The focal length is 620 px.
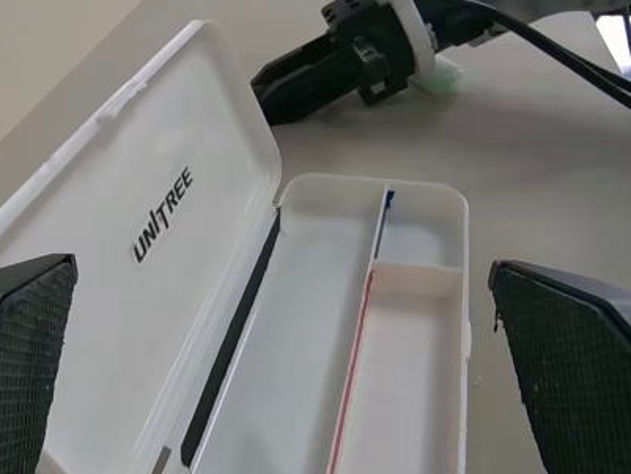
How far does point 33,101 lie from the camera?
1.376 feet

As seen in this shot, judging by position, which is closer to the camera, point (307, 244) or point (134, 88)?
point (134, 88)

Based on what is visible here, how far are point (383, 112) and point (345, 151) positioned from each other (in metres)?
0.056

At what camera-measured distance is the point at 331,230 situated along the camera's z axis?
11.43 inches

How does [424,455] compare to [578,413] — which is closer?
[578,413]

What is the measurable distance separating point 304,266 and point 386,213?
0.049 metres

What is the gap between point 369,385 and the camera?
0.222m

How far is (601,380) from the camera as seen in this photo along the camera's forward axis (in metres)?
0.077

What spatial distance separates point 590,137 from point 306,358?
0.712ft

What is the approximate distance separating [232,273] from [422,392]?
8.9 cm

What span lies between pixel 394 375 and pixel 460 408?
0.089 feet

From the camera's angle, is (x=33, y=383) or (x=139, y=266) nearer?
(x=33, y=383)

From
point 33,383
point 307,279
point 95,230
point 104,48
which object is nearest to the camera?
point 33,383

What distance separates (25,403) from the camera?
2.98 inches

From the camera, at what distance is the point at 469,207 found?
30.4 cm

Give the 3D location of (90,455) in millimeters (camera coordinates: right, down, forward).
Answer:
(-61, 60, 162)

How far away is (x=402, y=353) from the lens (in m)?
0.232

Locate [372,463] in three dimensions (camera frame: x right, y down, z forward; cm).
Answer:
(1.7, 7.2, 19.7)

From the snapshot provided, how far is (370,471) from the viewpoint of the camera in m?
0.195

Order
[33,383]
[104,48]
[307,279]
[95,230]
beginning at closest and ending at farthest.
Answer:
[33,383] < [95,230] < [307,279] < [104,48]

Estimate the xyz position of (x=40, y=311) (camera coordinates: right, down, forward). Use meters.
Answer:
(-0.038, 0.010, 0.081)

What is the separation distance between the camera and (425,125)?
1.204 ft

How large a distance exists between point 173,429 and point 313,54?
25.0 cm
